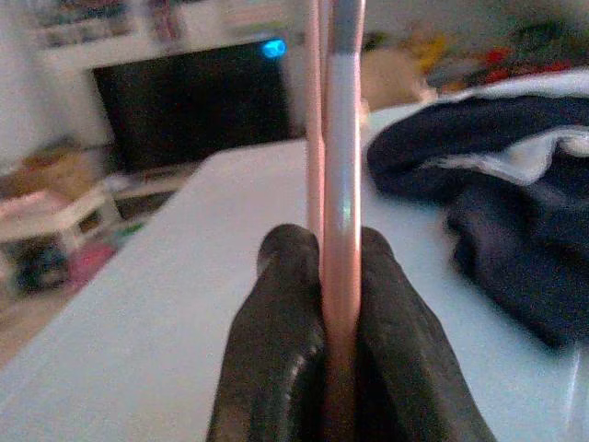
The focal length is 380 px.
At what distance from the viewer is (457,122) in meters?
0.38

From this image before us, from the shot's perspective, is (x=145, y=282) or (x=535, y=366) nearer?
(x=535, y=366)

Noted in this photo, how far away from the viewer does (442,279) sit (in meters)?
0.29

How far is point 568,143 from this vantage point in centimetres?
32.1

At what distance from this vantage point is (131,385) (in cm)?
23.5

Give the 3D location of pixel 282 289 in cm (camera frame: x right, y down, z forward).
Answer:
(-0.2, 1.2, 6.5)

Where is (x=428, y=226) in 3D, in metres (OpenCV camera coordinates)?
(0.130, 0.009, 0.371)

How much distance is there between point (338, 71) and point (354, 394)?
57 millimetres

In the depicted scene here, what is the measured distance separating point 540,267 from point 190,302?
0.27 m

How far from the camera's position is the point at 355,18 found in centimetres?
6.7

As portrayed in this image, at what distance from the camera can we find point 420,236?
356mm

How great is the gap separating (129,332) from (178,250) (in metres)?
0.14

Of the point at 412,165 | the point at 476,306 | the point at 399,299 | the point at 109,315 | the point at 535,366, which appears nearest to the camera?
the point at 399,299

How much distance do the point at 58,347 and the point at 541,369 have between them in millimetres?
323

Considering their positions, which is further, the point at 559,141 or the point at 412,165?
the point at 412,165

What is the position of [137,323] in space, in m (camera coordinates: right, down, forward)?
(-0.127, 0.084, 0.296)

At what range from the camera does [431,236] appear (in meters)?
0.35

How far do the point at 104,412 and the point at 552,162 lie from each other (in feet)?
1.26

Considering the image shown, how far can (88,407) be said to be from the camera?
0.731 ft

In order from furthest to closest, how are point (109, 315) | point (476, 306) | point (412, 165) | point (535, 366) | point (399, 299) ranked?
1. point (412, 165)
2. point (109, 315)
3. point (476, 306)
4. point (535, 366)
5. point (399, 299)

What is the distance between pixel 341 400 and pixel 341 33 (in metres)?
0.06

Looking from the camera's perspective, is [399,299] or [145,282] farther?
[145,282]

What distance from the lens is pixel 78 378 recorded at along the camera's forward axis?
0.808 feet
